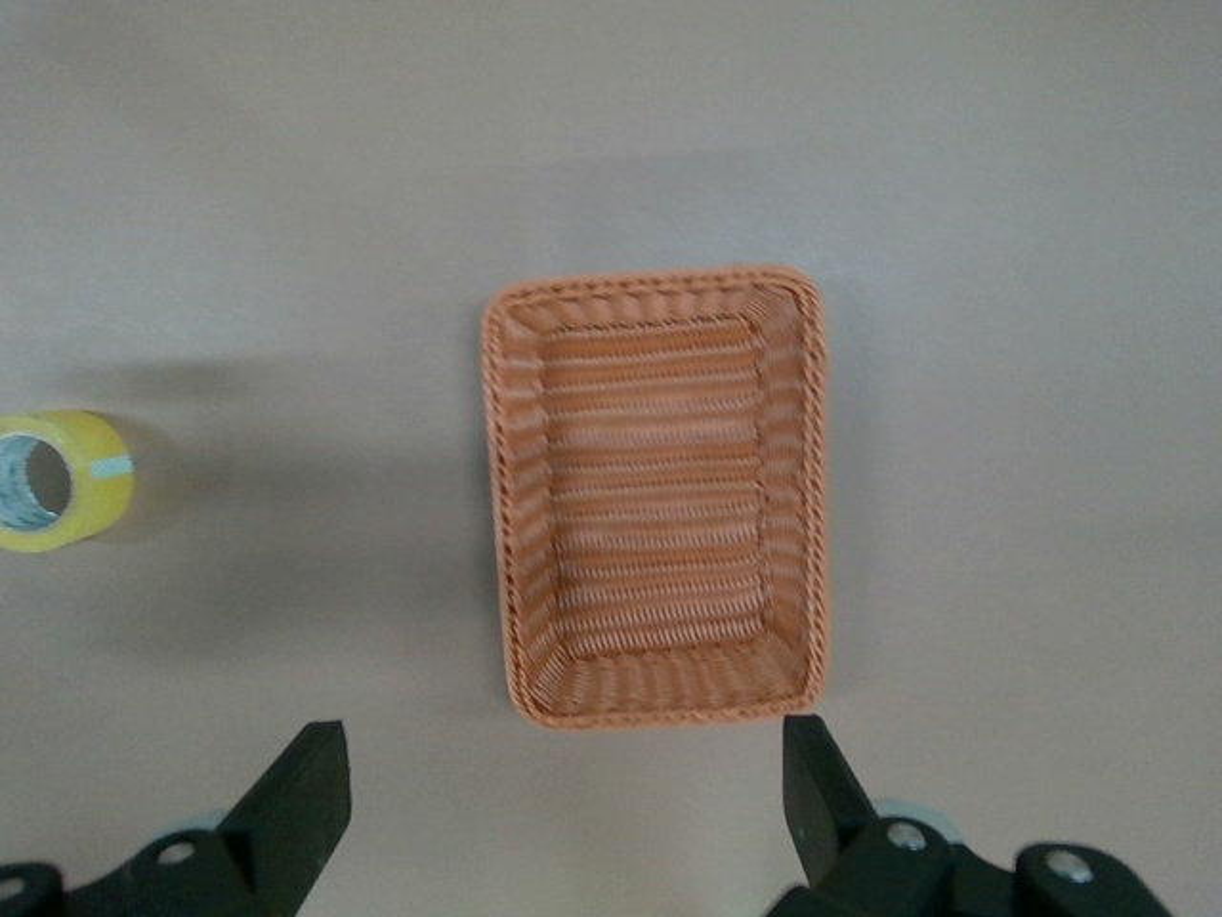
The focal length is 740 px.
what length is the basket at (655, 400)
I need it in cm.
33.8
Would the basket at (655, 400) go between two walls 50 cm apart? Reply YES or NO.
YES
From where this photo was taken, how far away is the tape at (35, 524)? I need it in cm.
59.1
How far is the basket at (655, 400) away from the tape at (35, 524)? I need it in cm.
51.0
